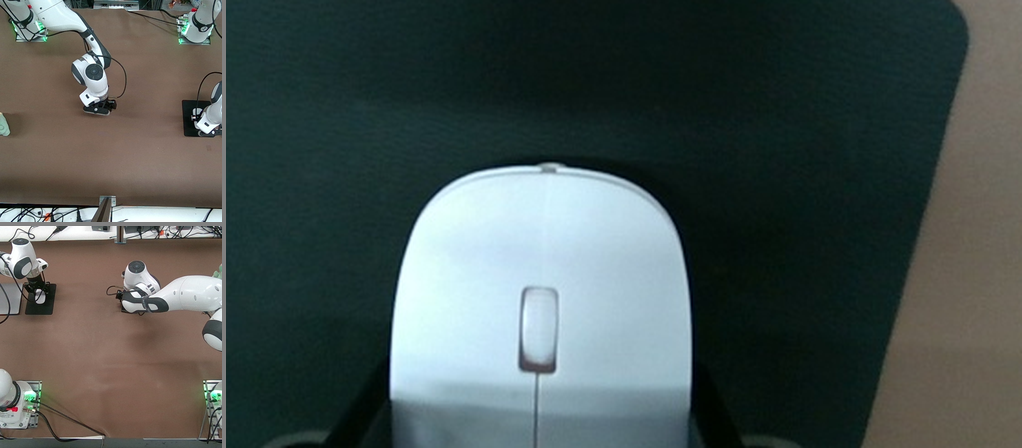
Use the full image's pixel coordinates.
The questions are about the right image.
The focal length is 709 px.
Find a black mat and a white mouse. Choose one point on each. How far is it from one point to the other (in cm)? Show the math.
Black mat: at (274, 140), depth: about 15.5 cm
White mouse: at (539, 304), depth: about 14.1 cm
Offset across the image: about 6.8 cm
Depth offset = 15.5 - 14.1 = 1.4 cm
Total distance = sqrt(offset across the image^2 + depth offset^2) = sqrt(6.8^2 + 1.4^2) = 6.9 cm
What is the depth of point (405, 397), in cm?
14.2
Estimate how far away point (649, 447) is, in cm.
14.2
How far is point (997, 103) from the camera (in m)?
0.142
